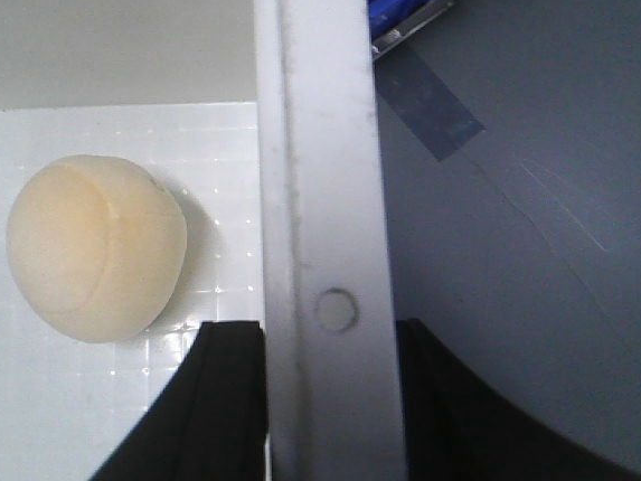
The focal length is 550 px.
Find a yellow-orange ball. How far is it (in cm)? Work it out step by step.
Position in the image: (95, 247)
Opposite edges: (25, 184), (164, 305)
Size in pixels = √((164 − 25)² + (305 − 184)²) = 184 px
Actual size ≈ 8.4 cm
Distance from the camera = focal length × actual size ÷ size in pixels = 550 × 8.4 ÷ 184 = 25.1 cm
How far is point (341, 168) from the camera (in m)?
0.09
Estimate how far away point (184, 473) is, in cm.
6.6
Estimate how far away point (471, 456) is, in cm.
6.7
